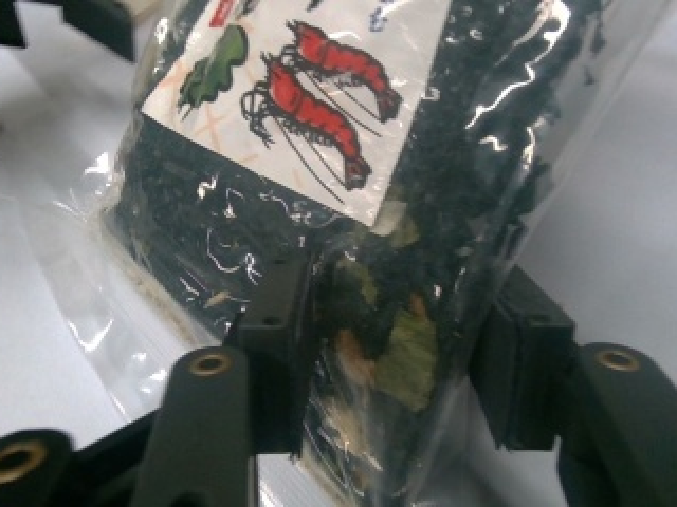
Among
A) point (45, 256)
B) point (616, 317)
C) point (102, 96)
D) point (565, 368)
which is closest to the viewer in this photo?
point (565, 368)

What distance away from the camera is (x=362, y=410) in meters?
0.08

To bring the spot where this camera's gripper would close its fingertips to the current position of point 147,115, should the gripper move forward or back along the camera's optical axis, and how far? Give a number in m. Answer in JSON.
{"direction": "forward", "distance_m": 0.031}

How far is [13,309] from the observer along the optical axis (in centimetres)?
17.9

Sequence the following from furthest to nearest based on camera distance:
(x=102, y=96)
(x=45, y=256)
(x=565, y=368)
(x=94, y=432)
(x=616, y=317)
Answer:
1. (x=102, y=96)
2. (x=45, y=256)
3. (x=94, y=432)
4. (x=616, y=317)
5. (x=565, y=368)

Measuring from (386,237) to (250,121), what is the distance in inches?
1.86

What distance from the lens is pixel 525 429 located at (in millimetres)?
71

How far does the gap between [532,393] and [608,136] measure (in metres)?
0.11

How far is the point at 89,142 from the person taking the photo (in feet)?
0.76

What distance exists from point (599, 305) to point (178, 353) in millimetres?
119

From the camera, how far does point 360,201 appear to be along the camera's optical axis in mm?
89

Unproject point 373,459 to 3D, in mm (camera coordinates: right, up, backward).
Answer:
(6, -37, -83)

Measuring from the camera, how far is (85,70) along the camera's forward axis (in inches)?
10.99

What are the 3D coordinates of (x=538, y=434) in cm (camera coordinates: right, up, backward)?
(3.1, -2.8, -7.1)

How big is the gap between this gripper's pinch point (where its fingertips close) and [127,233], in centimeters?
9.0

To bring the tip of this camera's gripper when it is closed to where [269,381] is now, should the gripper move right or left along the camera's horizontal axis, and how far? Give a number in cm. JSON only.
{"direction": "left", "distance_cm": 2.2}

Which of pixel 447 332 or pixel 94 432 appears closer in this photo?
pixel 447 332

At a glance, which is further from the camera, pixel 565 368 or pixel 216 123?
pixel 216 123

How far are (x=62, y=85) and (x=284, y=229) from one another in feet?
0.83

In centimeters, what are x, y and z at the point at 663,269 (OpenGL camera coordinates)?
(8.2, -0.4, -11.3)

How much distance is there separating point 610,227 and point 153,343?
0.14 meters

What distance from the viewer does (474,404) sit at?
0.10m

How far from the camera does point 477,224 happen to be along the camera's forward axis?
0.245 feet

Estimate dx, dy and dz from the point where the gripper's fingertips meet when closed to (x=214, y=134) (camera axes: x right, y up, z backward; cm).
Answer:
(-4.3, 3.7, -0.6)

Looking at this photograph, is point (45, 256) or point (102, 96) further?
point (102, 96)

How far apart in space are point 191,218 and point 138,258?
36 millimetres

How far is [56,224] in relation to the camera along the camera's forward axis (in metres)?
0.20
